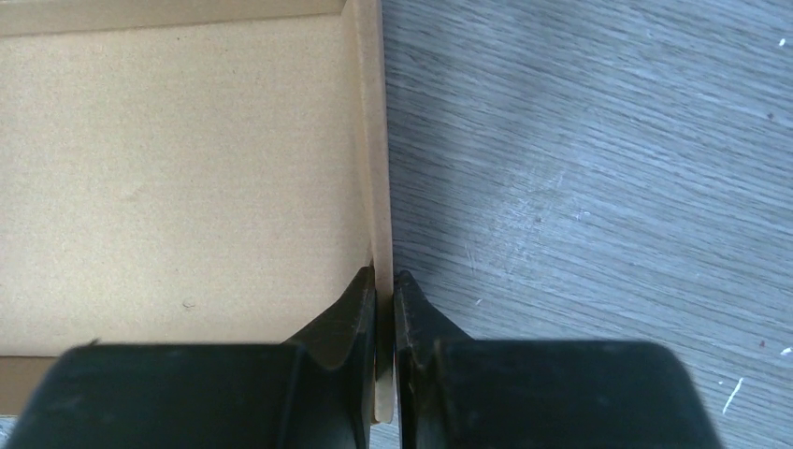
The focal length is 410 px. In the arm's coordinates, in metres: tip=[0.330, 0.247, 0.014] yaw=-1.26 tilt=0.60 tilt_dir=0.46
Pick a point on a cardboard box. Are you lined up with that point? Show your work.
Cardboard box: at (196, 210)
Spot straight below the gripper: (383, 278)
Offset right in the image ≈ -0.069 m
Offset up in the image ≈ 0.024 m
Image right, in the arm's axes = (cos(yaw), sin(yaw)) = (cos(-1.26), sin(-1.26)) = (0.306, -0.952)
Image up, in the arm's axes = (-sin(yaw), cos(yaw)) = (0.952, 0.306)
Move = offset right · image right + offset up · image up = -0.069 · (0.306, -0.952) + 0.024 · (0.952, 0.306) = (0.002, 0.073) m
Target = tip + move = (0.330, 0.247) + (0.002, 0.073) = (0.332, 0.320) m
Distance to move = √(0.002² + 0.073²) = 0.073 m
Lined up (within 0.02 m)? 0.073 ≥ 0.02, so no
